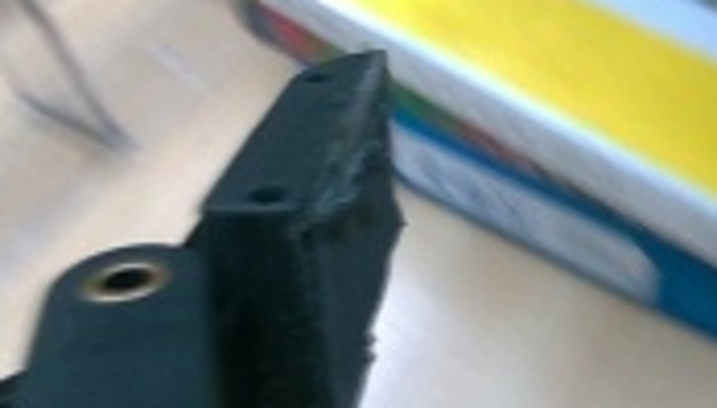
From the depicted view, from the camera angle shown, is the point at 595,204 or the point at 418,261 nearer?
the point at 595,204

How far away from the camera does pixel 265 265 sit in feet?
0.260

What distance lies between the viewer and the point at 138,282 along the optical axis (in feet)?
0.261

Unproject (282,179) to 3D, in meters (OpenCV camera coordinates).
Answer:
(-0.006, -0.002, 0.082)

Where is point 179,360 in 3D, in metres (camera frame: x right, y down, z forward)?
(-0.012, 0.011, 0.069)

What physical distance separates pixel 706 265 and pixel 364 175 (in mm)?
139

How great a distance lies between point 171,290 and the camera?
7.6 cm

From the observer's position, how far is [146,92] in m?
0.326

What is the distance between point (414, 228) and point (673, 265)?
0.267 ft

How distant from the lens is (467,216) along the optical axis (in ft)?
0.862

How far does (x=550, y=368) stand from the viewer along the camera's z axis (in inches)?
8.90

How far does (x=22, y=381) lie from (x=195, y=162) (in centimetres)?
23.4

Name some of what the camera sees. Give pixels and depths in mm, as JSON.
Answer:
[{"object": "blue book", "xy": [640, 269], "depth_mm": 220}, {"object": "yellow top book", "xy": [578, 2], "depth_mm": 221}]

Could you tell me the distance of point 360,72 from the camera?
0.340 feet

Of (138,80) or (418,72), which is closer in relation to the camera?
(418,72)

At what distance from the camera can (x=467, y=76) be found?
21.5 cm

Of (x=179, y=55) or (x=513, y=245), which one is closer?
(x=513, y=245)

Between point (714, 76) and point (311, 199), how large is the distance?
0.489 ft
